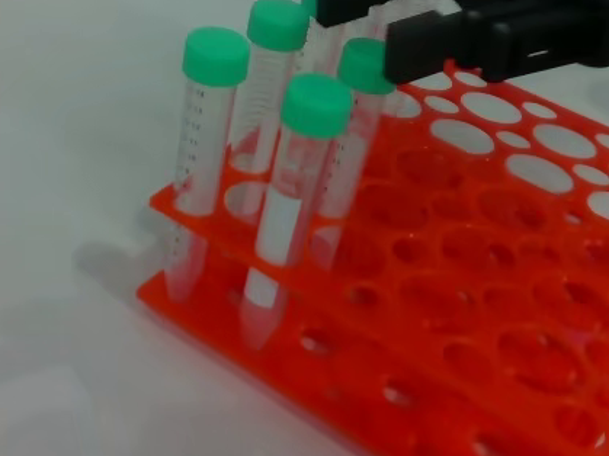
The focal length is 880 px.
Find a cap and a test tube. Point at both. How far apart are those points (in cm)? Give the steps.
Cap: pixel (317, 100), depth: about 26.1 cm
Test tube: pixel (217, 53), depth: about 27.0 cm
Offset across the image: about 3.4 cm
Depth offset = 27.0 - 26.1 = 0.9 cm
Total distance = sqrt(offset across the image^2 + depth offset^2) = sqrt(3.4^2 + 0.9^2) = 3.5 cm
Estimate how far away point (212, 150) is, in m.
0.295
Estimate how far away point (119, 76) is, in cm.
47.5
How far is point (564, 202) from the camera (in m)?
0.374
